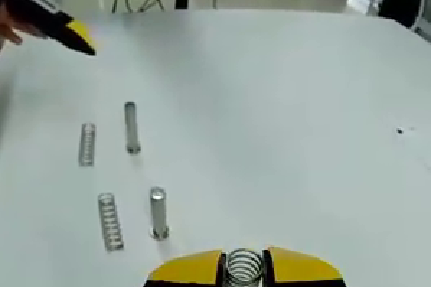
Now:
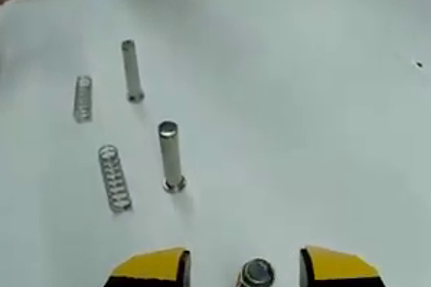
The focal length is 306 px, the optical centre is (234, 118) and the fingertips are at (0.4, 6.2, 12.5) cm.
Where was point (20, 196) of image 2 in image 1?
[28, 228]
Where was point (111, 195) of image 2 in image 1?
[106, 235]
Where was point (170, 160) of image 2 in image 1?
[158, 216]
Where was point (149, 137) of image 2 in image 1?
[142, 188]
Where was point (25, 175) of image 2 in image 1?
[32, 209]
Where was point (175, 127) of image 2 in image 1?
[163, 193]
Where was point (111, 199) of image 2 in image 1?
[107, 239]
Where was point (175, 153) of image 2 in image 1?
[162, 212]
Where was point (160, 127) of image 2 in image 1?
[151, 191]
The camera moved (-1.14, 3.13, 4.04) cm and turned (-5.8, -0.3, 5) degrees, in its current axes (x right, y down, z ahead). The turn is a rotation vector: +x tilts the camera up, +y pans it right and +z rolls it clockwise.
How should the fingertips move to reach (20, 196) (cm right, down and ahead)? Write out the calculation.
Same point in image 1: (28, 228)
Lens distortion: too large to triangulate
Depth ≈ 18.7 cm
Right of the camera ≈ -16.3 cm
Down from the camera ≈ 6.0 cm
From the fingertips = (right, down, depth) - fingertips = (-16.3, 6.0, 18.7) - (0.4, 6.2, 12.5) = (-16.7, -0.2, 6.2) cm
Between the fingers? no
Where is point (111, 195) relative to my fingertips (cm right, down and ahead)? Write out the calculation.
Same point in image 1: (106, 235)
Lens distortion: too large to triangulate
Depth ≈ 20.1 cm
Right of the camera ≈ -8.8 cm
Down from the camera ≈ 5.5 cm
From the fingertips = (right, down, depth) - fingertips = (-8.8, 5.5, 20.1) - (0.4, 6.2, 12.5) = (-9.2, -0.7, 7.6) cm
Between the fingers? no
